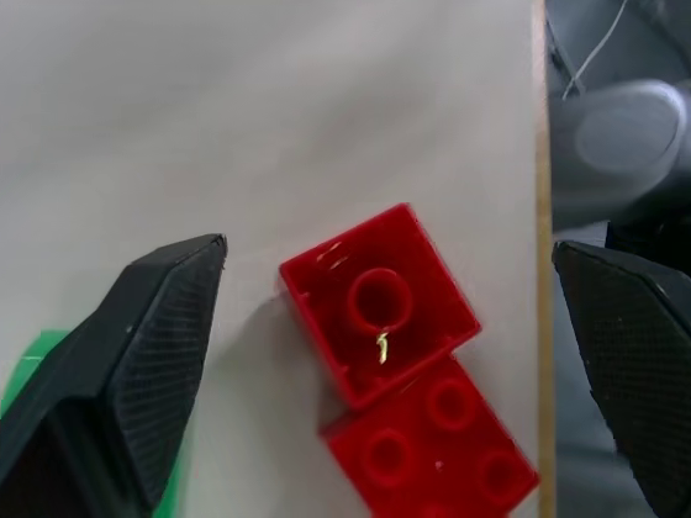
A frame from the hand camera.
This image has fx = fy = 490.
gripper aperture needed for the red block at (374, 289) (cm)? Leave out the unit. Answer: 3.2
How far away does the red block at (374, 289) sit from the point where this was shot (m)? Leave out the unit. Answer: 0.108
